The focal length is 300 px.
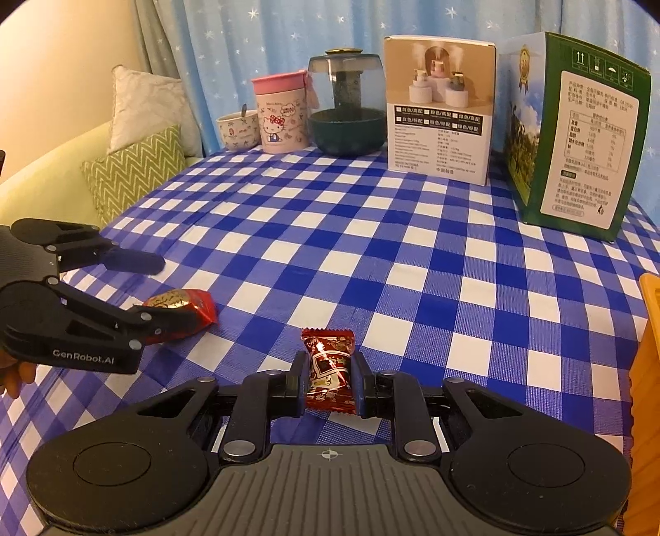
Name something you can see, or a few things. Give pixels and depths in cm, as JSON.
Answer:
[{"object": "dark red wrapped candy", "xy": [329, 367], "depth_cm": 13.3}]

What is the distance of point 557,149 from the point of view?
20.7cm

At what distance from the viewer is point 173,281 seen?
261 millimetres

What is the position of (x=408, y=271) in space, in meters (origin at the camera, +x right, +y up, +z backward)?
(0.062, 0.010, -0.235)

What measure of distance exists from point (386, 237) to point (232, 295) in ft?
0.46

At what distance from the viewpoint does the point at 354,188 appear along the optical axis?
351 millimetres

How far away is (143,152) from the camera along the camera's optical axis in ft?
2.88

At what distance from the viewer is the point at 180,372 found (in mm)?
189

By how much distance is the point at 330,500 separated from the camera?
0.04 metres

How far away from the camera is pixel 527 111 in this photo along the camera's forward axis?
229mm

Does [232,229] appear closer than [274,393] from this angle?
No

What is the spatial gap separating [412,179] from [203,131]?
42.52 inches

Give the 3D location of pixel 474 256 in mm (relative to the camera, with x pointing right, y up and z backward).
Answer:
(123, 24, -239)

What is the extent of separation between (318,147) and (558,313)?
1.416ft

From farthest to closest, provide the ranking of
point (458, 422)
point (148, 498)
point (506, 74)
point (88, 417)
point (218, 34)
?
point (218, 34), point (506, 74), point (88, 417), point (458, 422), point (148, 498)

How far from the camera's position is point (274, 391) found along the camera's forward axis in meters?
0.09

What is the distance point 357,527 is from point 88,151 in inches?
52.89

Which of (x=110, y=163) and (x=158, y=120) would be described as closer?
(x=110, y=163)
